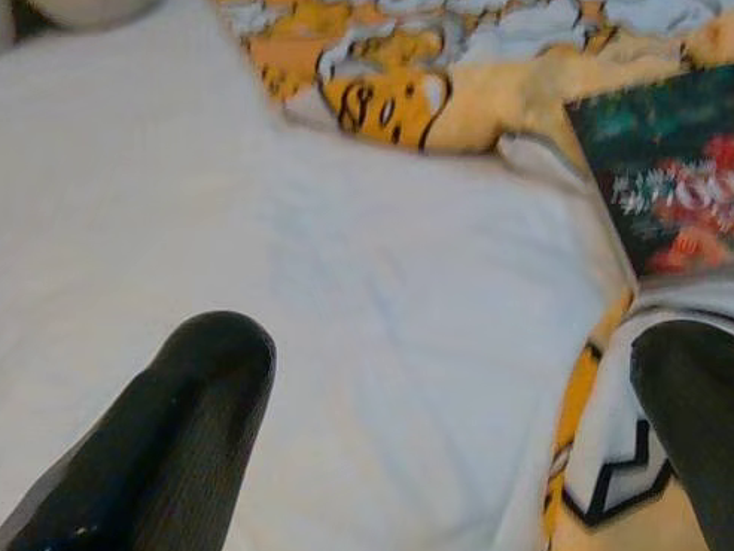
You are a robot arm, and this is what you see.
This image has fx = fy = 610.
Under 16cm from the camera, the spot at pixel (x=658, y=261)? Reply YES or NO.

NO

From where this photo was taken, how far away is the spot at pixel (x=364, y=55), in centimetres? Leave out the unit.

67.4

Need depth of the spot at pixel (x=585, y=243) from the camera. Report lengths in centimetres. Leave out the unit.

38.0

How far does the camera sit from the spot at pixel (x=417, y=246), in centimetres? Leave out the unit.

41.5

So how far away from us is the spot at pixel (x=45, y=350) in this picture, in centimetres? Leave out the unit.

40.3

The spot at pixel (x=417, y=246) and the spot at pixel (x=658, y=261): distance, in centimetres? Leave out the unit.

15.6

